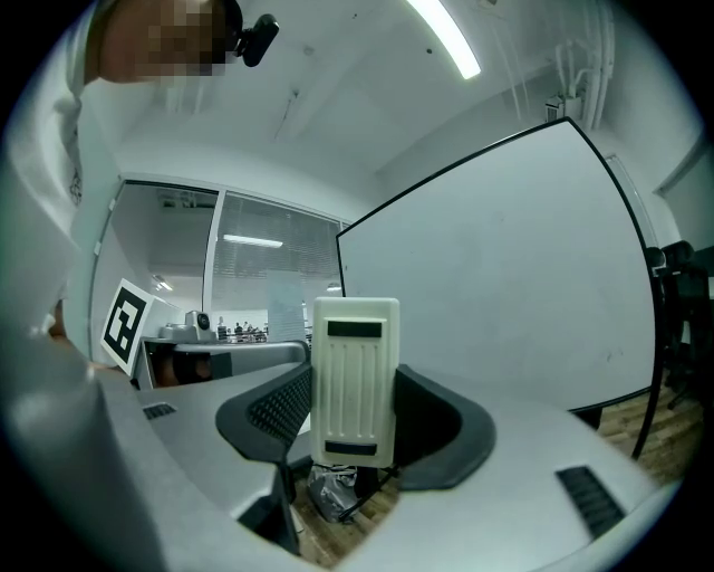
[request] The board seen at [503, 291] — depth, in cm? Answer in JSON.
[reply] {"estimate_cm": 41}
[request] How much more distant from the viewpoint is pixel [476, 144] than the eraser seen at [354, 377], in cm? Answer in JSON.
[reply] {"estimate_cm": 151}
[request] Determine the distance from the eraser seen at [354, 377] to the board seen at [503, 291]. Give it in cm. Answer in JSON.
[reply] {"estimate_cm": 54}
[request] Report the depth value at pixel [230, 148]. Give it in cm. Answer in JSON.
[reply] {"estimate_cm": 117}
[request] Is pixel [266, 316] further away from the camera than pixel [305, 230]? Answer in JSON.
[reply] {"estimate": false}
